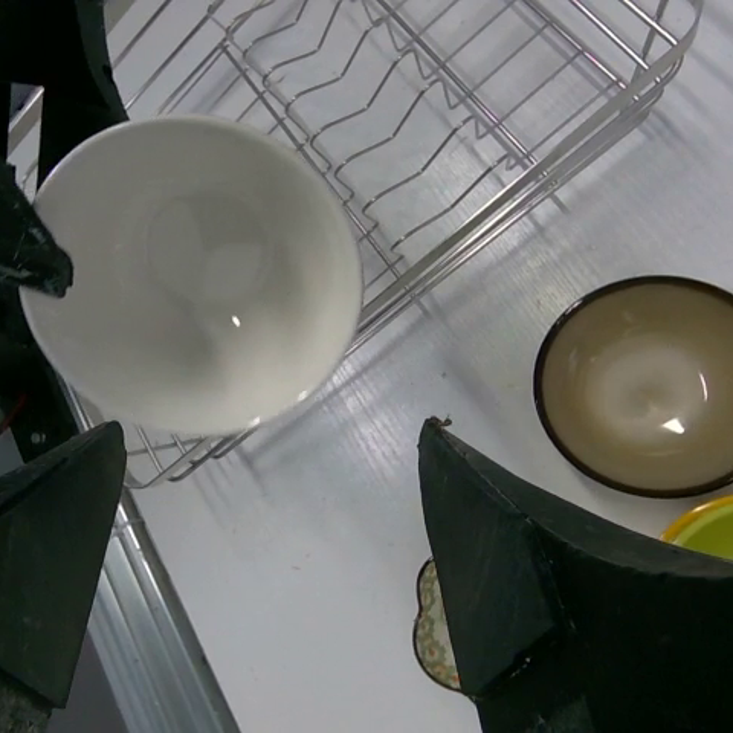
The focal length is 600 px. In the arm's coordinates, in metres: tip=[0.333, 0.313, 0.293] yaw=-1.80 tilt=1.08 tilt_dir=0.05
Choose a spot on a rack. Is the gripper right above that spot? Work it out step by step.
Rack: at (446, 115)
Going straight down, the gripper lands at: (481, 442)
Gap right in the image ≈ -0.013 m
Gap up in the image ≈ 0.230 m
Image right, in the arm's axes = (cos(yaw), sin(yaw)) = (cos(-1.80), sin(-1.80)) = (-0.227, -0.974)
Image up, in the arm's axes = (-sin(yaw), cos(yaw)) = (0.974, -0.227)
Move = gap right × image right + gap up × image up = -0.013 × (-0.227, -0.974) + 0.230 × (0.974, -0.227) = (0.227, -0.040) m
Target = tip + move = (0.333, 0.313) + (0.227, -0.040) = (0.560, 0.273) m
Length of the move = √(0.227² + (-0.040)²) = 0.230 m
Lined up (within 0.02 m)? 0.230 ≥ 0.02, so no
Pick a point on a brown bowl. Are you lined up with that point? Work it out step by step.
Brown bowl: at (649, 381)
Going straight down, the gripper lands at: (481, 442)
Gap right in the image ≈ 0.099 m
Gap up in the image ≈ 0.034 m
Image right, in the arm's axes = (cos(yaw), sin(yaw)) = (cos(-1.80), sin(-1.80)) = (-0.227, -0.974)
Image up, in the arm's axes = (-sin(yaw), cos(yaw)) = (0.974, -0.227)
Move = gap right × image right + gap up × image up = 0.099 × (-0.227, -0.974) + 0.034 × (0.974, -0.227) = (0.011, -0.104) m
Target = tip + move = (0.333, 0.313) + (0.011, -0.104) = (0.344, 0.209) m
Length of the move = √(0.011² + (-0.104)²) = 0.105 m
Lined up (within 0.02 m)? 0.105 ≥ 0.02, so no
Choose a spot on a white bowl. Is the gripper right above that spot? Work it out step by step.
White bowl: at (208, 313)
Going straight down, the gripper lands at: (481, 442)
Gap right in the image ≈ -0.063 m
Gap up in the image ≈ 0.050 m
Image right, in the arm's axes = (cos(yaw), sin(yaw)) = (cos(-1.80), sin(-1.80)) = (-0.227, -0.974)
Image up, in the arm's axes = (-sin(yaw), cos(yaw)) = (0.974, -0.227)
Move = gap right × image right + gap up × image up = -0.063 × (-0.227, -0.974) + 0.050 × (0.974, -0.227) = (0.063, 0.050) m
Target = tip + move = (0.333, 0.313) + (0.063, 0.050) = (0.396, 0.363) m
Length of the move = √(0.063² + 0.050²) = 0.080 m
Lined up (within 0.02 m)? 0.080 ≥ 0.02, so no
